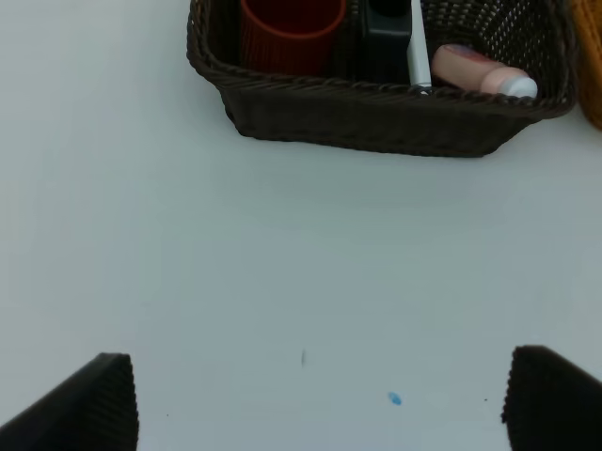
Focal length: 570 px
To center on the dark basket at (x=376, y=117), the arm must translate right.
The gripper's remaining advance to be level with the dark basket at (x=376, y=117) is 13.2 in.
